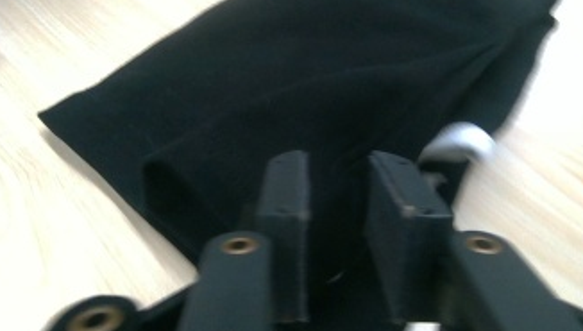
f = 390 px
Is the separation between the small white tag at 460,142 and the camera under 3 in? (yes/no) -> No.
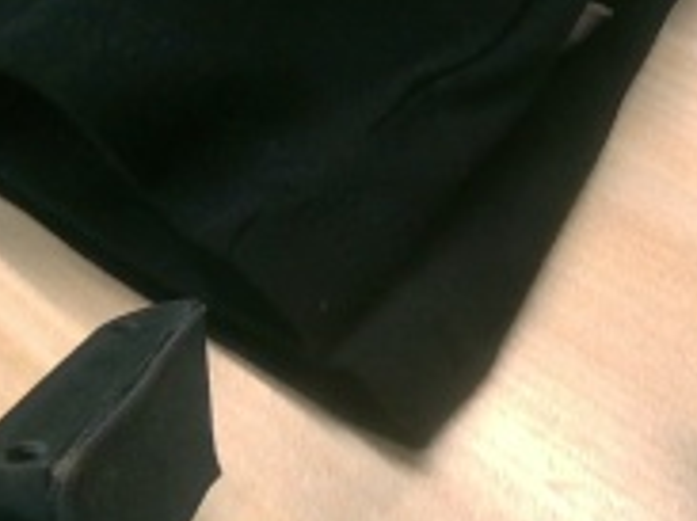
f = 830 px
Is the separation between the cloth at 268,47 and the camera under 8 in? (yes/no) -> Yes.
